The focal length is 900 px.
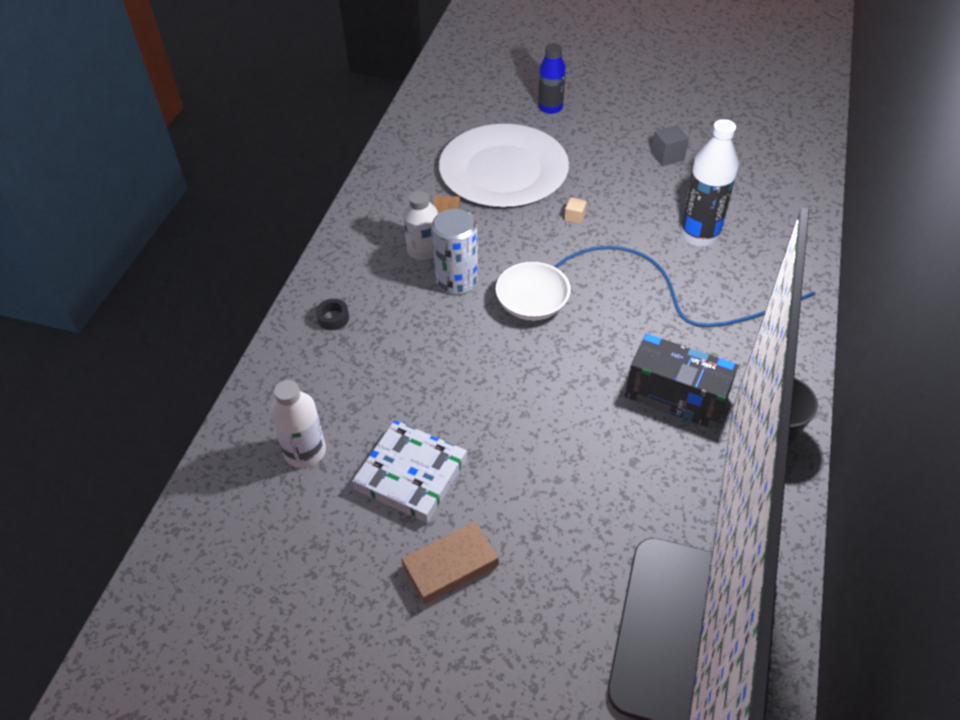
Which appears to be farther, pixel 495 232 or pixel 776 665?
pixel 495 232

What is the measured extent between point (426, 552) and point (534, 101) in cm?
96.1

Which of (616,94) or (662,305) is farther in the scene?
(616,94)

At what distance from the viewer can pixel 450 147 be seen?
5.227 feet

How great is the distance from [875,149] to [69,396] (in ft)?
6.82

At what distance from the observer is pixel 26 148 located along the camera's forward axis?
7.324ft

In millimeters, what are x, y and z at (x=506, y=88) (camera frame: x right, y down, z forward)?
(51, -522, 1728)

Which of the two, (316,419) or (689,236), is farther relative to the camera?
(689,236)

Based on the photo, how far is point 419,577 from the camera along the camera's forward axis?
106.7 centimetres

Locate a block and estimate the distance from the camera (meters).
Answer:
(669, 145), 1.540 meters

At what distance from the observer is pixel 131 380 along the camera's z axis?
247.7cm

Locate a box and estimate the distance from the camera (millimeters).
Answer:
[449,562], 1078 millimeters

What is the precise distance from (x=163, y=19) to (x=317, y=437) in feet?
10.17

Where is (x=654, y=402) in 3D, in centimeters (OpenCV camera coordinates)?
(24.0, 5.8, 123.3)

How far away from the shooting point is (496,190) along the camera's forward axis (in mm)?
1533

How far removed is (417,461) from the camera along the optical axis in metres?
1.17

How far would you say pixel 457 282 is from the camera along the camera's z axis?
1361mm

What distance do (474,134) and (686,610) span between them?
3.069ft

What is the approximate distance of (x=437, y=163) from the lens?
62.51 inches
